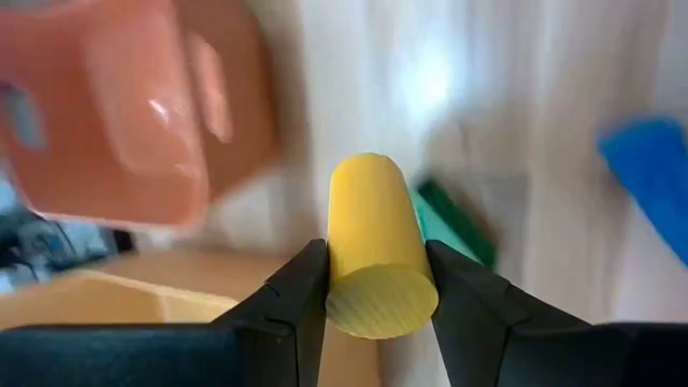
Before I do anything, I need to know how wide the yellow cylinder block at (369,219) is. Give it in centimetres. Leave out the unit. 2.6
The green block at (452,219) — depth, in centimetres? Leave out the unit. 18.9
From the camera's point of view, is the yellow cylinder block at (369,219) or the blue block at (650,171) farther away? blue block
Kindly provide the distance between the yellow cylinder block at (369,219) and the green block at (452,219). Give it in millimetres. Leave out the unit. 107
